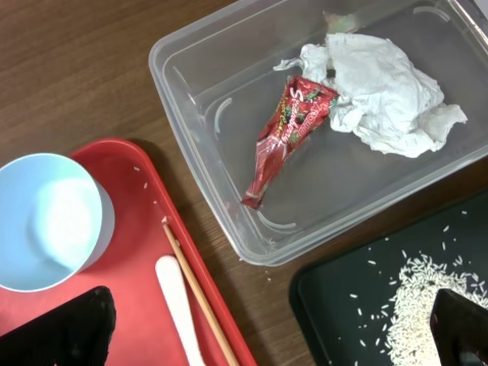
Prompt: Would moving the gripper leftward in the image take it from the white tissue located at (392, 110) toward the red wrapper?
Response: yes

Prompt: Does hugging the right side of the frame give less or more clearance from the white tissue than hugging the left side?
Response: less

